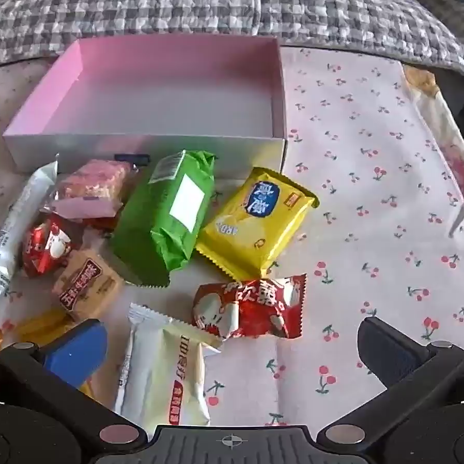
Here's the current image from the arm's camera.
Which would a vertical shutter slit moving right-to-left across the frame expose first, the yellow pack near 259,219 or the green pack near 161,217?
the yellow pack
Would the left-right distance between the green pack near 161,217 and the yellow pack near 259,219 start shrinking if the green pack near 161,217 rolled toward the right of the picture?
yes
